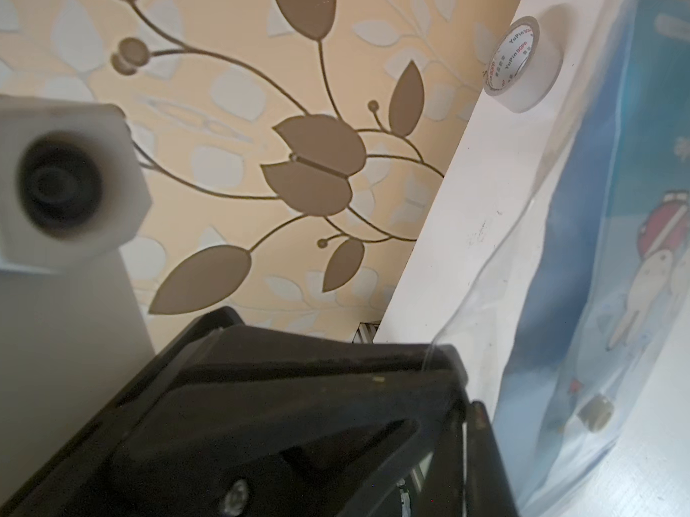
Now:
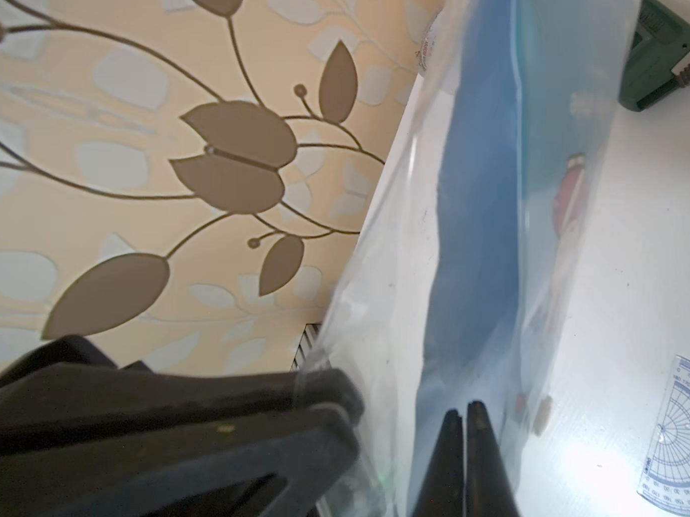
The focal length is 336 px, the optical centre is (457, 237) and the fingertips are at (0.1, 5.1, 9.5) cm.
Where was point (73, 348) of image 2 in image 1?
[230, 318]
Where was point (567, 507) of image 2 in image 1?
out of view
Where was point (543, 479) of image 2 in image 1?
[595, 504]
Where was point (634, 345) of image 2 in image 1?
out of view
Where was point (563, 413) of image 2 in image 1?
[622, 438]
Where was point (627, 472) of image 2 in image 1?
out of view
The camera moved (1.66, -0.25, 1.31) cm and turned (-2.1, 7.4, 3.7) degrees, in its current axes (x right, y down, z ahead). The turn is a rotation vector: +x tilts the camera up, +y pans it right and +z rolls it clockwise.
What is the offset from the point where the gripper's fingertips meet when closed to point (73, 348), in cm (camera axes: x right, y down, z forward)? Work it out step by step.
In image 1: (230, 318)
Lens distortion: small
Without the rotation = (230, 318) rotated by (2.1, -7.4, -3.7) degrees = (169, 330)
Shift in x = 169 − 73 = 96 px
Pixels from centre = 169 − 457 = -288 px
Depth = (focal length × move right − pixels from centre × move ahead) / shift = (336 × 1.66 − (-288) × 1.31) / 96 = (557.76 − (-377.28)) / 96 = 935.04 / 96 = 9.7 cm
Right of the camera ≈ -11.2 cm
Down from the camera ≈ 3.0 cm
Offset = (right, down, depth) − fingertips = (-11.2, 3.0, 9.7) − (0.1, 5.1, 9.5) = (-11.3, -2.1, 0.2) cm
Is that point where the fingertips would close? no
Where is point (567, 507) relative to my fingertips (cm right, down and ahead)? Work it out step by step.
In image 1: out of view, so can't triangulate
Estimated depth ≈ 25.1 cm
Right of the camera ≈ 8.2 cm
Down from the camera ≈ 18.8 cm
Offset = (right, down, depth) − fingertips = (8.2, 18.8, 25.1) − (0.1, 5.1, 9.5) = (8.1, 13.7, 15.6) cm
Is that point where the fingertips would close? no
